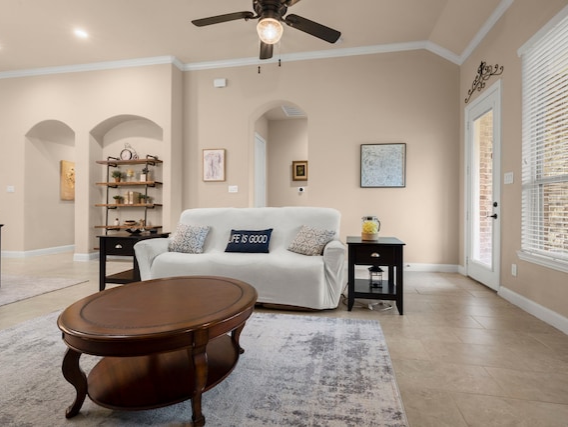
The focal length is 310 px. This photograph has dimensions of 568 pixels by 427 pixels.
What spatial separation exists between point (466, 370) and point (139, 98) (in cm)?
560

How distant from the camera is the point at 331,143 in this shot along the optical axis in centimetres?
469

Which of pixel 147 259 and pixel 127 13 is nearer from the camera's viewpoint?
pixel 147 259

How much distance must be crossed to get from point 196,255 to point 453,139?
380 centimetres

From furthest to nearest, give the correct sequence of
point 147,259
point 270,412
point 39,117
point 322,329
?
point 39,117 > point 147,259 > point 322,329 > point 270,412

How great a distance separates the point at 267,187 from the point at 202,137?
203cm

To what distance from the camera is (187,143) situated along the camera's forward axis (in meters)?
5.29

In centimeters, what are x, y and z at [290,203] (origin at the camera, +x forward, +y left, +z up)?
(675, -16, 22)

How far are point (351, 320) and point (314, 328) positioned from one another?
340mm

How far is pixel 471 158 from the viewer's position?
3.95 meters

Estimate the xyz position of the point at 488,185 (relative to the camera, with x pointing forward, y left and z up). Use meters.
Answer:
(3.61, -2.44, 0.33)

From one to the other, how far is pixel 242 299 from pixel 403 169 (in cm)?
366

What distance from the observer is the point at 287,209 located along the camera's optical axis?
3392mm

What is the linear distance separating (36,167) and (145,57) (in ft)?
10.1

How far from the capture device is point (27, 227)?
589 cm

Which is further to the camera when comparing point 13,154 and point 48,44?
point 13,154

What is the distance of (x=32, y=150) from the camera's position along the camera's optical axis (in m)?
5.93

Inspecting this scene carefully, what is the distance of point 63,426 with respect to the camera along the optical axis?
1.29 m

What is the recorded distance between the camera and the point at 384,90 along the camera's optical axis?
454cm

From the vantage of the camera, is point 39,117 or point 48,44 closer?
point 48,44

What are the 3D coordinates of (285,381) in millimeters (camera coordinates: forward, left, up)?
(1596, -13, -859)

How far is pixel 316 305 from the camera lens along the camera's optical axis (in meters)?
2.64

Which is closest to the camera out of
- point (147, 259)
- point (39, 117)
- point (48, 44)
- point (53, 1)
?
point (147, 259)
